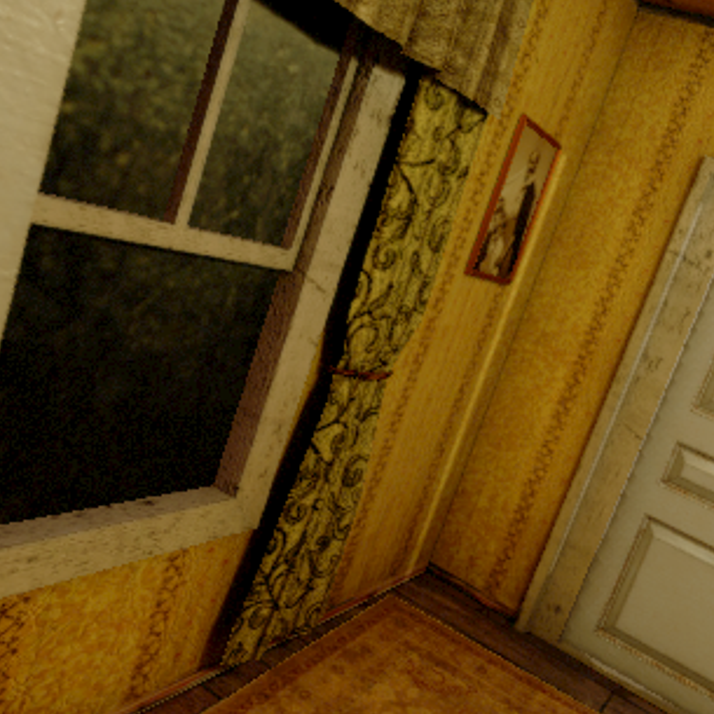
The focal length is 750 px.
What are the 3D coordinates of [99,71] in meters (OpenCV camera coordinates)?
(-0.48, -0.56, 1.65)

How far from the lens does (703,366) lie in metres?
3.10

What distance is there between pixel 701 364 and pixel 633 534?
0.85m

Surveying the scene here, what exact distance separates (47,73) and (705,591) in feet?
10.9

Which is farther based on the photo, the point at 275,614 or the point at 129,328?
the point at 275,614

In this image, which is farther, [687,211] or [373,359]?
[687,211]

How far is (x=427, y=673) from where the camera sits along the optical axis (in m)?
2.94

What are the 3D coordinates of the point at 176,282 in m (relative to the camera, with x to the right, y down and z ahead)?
(-0.42, -0.18, 2.01)

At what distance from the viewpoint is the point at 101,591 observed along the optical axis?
82.0 inches

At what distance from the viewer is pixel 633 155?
326 centimetres

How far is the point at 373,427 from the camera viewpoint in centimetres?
261

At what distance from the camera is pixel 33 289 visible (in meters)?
1.73

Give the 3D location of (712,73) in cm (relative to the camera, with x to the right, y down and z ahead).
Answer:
(155, -123, 307)

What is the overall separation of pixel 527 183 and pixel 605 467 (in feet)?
4.35

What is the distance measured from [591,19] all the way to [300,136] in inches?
61.6

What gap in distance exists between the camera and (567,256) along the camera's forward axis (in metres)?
3.43

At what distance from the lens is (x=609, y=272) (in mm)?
3313

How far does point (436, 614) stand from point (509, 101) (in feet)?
7.43

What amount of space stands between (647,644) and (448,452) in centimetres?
129

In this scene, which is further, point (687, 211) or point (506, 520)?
point (506, 520)

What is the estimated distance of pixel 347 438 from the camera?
97.8 inches

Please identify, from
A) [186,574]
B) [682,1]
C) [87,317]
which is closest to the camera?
[87,317]

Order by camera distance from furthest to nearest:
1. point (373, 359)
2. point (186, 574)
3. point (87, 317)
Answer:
point (373, 359)
point (186, 574)
point (87, 317)
